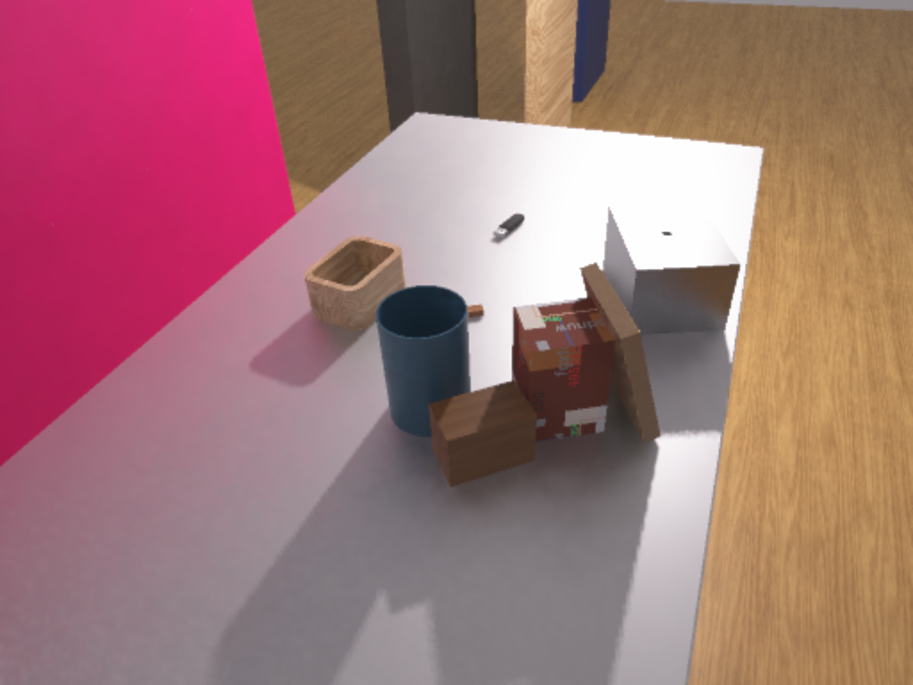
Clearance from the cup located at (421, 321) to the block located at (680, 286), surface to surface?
16 centimetres
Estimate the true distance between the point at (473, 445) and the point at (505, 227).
35 centimetres
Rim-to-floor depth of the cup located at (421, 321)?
9 centimetres
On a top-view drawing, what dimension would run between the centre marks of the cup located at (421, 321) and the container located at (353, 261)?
17 centimetres
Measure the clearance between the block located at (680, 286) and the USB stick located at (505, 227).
11 centimetres
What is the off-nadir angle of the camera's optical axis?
52 degrees
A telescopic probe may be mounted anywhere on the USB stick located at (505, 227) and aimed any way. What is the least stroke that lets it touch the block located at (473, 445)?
28 centimetres
